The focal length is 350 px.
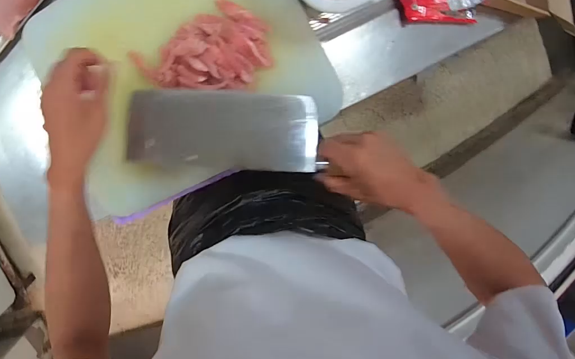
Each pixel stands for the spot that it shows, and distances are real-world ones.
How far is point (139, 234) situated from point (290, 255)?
1269 millimetres

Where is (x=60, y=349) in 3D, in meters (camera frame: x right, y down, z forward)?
(-0.254, 0.217, 0.312)

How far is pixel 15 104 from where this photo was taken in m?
0.429

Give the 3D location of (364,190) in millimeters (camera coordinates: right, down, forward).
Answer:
(89, 13, 387)

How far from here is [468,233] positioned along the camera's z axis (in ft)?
1.193

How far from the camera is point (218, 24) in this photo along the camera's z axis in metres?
0.416

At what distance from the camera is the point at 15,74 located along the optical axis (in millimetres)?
419

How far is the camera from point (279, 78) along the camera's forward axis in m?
0.459

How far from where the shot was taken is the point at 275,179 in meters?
0.619

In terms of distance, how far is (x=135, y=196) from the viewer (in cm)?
47.3

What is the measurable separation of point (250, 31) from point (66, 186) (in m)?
0.300

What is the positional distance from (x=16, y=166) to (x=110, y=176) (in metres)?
0.197

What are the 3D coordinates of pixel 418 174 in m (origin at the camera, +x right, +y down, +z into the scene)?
(0.151, -0.003, 0.374)

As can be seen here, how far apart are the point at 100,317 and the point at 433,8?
2.220ft

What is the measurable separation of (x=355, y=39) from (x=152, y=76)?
0.312m

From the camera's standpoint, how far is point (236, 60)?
0.428 m

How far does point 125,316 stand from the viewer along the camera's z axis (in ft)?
4.889

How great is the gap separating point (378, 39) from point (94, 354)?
608 millimetres
